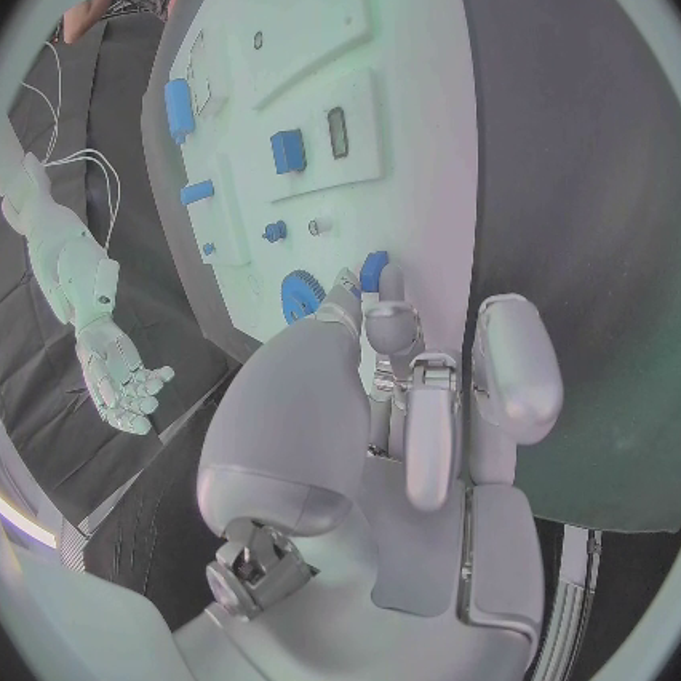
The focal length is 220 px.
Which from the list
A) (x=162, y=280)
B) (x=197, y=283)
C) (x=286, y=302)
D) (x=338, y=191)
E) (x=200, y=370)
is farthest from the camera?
(x=200, y=370)

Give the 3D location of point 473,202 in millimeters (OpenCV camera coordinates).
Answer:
(71, -59, 92)

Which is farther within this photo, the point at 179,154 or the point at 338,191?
the point at 179,154

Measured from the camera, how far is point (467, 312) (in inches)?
4.97

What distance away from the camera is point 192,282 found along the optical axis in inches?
20.18

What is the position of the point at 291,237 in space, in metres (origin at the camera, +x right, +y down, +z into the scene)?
(-0.045, -0.074, 0.184)

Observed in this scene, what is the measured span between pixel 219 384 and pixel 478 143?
4.746ft

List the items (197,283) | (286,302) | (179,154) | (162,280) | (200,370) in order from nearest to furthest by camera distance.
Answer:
1. (286,302)
2. (179,154)
3. (197,283)
4. (162,280)
5. (200,370)

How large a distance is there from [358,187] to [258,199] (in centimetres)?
11.5

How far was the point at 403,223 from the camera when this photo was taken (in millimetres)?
121

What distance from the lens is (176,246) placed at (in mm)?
484

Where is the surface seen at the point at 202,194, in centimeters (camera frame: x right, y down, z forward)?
(-16.0, -13.1, 19.7)

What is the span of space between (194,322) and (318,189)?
1.23 meters

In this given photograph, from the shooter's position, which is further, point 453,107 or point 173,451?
point 173,451

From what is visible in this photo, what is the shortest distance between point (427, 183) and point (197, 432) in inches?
49.50

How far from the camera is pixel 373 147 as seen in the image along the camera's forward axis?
0.10 m

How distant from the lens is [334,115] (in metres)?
0.10

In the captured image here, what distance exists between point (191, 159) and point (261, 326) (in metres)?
0.24

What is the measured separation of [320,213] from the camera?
6.05 inches

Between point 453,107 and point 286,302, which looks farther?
point 286,302

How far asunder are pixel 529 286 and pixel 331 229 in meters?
0.14

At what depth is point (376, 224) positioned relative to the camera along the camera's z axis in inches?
5.21

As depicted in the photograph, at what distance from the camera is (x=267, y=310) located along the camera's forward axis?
0.914 feet
